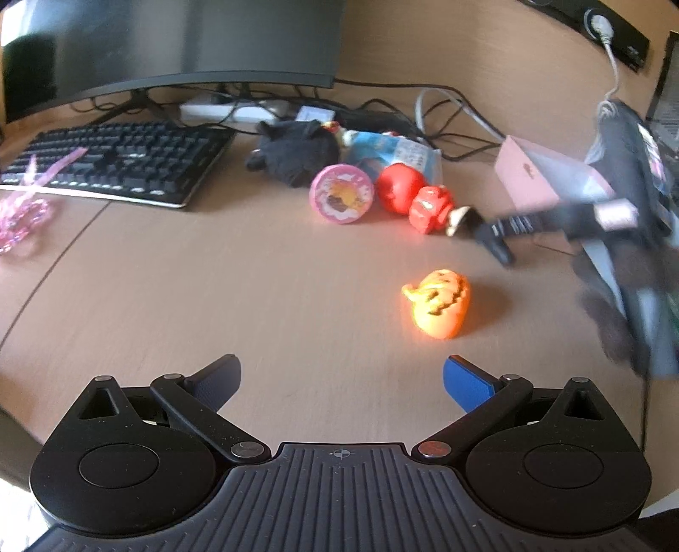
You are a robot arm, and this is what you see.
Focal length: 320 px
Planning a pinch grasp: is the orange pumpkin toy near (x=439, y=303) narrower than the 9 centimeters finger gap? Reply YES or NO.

YES

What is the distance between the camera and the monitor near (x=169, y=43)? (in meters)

0.302 meters

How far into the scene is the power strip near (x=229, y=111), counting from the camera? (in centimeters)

43.9 centimeters

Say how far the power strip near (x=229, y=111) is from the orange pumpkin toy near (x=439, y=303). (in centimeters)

44.0 centimeters

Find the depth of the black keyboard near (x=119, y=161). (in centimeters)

28.4 centimeters

